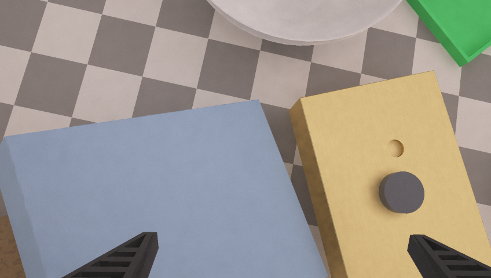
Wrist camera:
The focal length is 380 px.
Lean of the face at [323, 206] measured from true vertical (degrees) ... 0°
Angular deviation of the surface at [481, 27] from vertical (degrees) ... 90°
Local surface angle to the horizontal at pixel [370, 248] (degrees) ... 0°
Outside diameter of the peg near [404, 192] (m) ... 0.029 m
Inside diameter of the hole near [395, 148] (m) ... 0.013 m
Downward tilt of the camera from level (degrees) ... 79°
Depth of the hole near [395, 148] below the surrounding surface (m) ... 0.004 m
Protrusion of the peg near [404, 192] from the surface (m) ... 0.009 m
